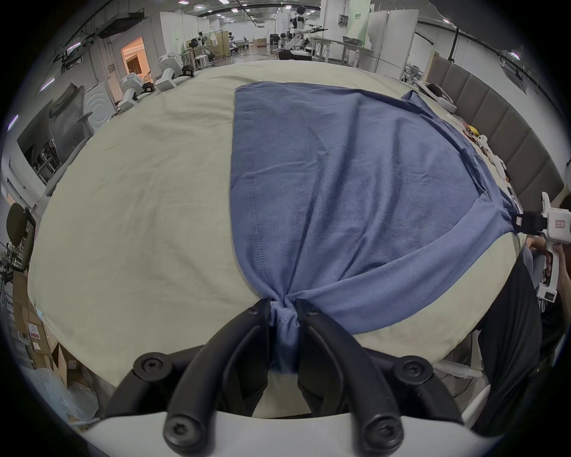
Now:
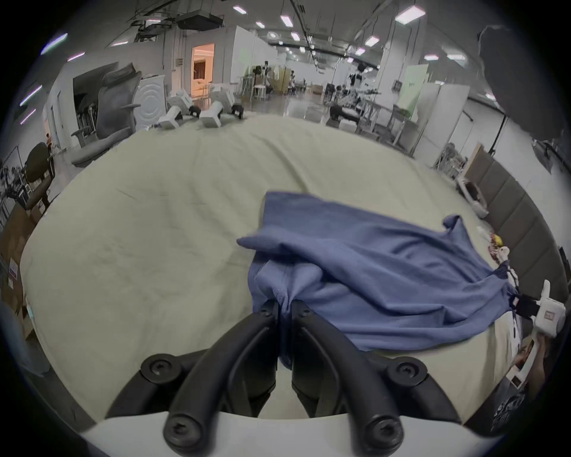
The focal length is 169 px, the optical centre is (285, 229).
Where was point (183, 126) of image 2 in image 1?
[141, 101]
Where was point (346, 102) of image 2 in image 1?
[293, 45]
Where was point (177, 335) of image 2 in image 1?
[175, 182]
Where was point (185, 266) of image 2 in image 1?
[177, 143]
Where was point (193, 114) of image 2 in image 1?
[147, 90]
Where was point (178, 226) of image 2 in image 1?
[165, 131]
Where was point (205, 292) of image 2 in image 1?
[198, 146]
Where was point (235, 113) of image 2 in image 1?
[187, 73]
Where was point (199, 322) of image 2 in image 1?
[195, 163]
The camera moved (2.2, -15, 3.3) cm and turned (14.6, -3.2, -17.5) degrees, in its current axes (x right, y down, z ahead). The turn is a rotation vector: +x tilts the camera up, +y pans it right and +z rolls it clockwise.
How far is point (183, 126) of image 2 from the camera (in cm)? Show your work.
Match in image 1: (141, 101)
Lens distortion: too large to triangulate
Estimated depth ~ 54.6 cm
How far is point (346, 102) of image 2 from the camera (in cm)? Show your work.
Match in image 1: (293, 45)
Lens distortion: too large to triangulate
Estimated depth ~ 293.3 cm
